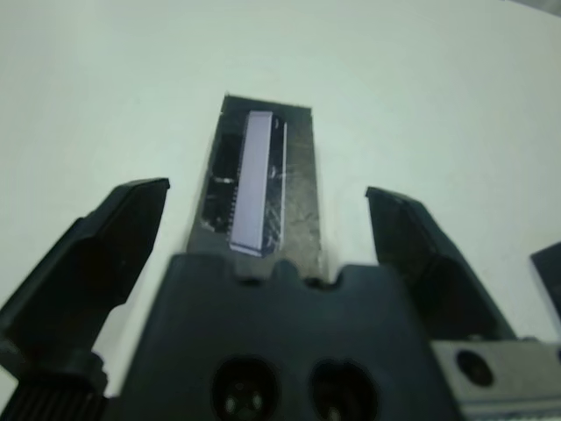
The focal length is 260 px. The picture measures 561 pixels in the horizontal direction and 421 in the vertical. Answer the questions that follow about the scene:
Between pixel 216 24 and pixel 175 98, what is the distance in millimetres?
128

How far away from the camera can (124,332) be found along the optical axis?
10.5 centimetres

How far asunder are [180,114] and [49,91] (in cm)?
9.3

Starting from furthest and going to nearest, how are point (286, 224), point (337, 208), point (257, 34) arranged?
1. point (257, 34)
2. point (337, 208)
3. point (286, 224)

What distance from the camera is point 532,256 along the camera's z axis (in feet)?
0.496

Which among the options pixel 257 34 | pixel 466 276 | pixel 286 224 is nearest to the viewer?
pixel 466 276

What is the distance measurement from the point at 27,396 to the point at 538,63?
0.552 m

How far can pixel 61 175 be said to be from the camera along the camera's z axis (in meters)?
0.137

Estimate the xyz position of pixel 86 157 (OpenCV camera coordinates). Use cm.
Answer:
(-10.1, -3.1, 14.6)

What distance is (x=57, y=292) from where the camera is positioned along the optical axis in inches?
2.34

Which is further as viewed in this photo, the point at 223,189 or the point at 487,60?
the point at 487,60

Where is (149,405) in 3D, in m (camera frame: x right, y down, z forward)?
(-0.016, 0.027, 0.035)

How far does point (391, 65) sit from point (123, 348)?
1.005 feet

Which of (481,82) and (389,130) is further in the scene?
(481,82)

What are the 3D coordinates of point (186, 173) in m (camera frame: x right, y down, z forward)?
(-0.045, -0.022, 0.148)

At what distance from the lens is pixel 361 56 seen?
0.253 metres

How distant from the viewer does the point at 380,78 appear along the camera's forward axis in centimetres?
23.5

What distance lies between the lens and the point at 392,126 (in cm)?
19.8

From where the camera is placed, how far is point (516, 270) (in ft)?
0.474

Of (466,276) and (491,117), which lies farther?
(491,117)

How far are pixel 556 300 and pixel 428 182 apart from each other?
3.63 inches

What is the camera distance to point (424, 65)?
0.265m

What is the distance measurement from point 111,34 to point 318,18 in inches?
8.44
